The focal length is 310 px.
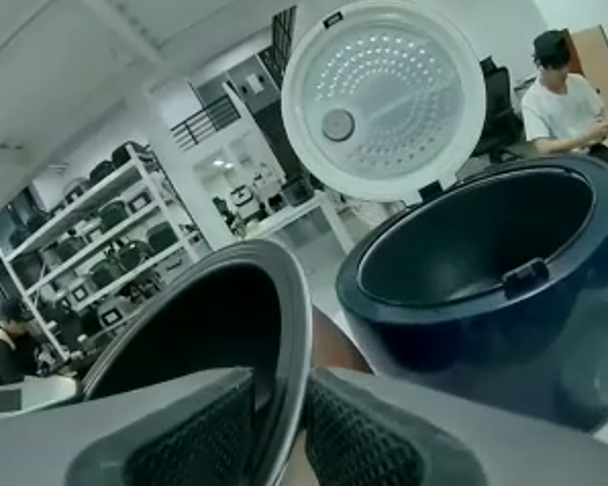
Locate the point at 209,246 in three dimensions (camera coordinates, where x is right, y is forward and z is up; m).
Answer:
(-0.981, 3.111, -0.040)

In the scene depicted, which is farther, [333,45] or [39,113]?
[39,113]

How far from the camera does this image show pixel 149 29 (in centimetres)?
227.7

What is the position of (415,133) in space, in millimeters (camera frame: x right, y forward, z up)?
(149, 383, 142)

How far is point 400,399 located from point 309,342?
0.146ft

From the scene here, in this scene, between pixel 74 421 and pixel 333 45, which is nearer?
pixel 74 421

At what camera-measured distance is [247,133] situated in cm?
464.0

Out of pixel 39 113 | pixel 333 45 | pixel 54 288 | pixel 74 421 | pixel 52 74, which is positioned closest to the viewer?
pixel 74 421

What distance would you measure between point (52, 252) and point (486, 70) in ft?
15.957

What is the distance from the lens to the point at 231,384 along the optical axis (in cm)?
9.5

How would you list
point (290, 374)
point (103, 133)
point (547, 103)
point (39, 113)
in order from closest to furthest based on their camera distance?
point (290, 374) < point (547, 103) < point (39, 113) < point (103, 133)

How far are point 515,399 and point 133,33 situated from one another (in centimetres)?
297.9

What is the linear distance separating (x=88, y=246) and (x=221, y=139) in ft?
8.765

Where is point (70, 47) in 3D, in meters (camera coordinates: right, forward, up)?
(-1.899, 1.829, 1.566)

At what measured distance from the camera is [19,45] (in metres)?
1.425

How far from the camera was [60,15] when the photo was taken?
1451mm

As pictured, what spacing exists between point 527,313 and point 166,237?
2884 millimetres

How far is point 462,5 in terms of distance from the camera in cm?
267.2

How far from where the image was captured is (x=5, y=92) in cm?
171.8

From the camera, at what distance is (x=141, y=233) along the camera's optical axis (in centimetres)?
288.5

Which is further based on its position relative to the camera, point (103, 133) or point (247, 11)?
point (103, 133)

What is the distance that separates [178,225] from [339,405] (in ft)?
9.063

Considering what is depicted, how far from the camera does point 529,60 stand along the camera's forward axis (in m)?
2.414
